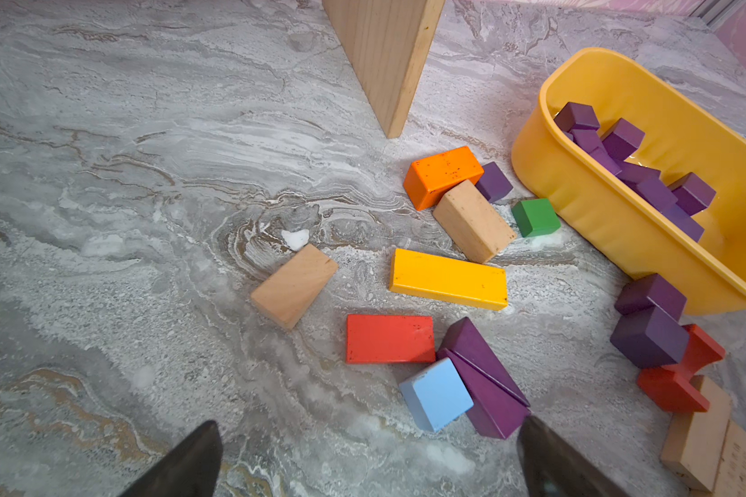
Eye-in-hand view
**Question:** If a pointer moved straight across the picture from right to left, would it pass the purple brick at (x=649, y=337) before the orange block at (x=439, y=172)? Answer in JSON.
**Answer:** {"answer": "yes"}

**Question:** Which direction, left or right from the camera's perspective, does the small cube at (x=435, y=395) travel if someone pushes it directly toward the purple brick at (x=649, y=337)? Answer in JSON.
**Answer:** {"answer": "right"}

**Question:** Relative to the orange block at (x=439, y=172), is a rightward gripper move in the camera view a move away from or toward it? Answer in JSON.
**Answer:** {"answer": "toward"}

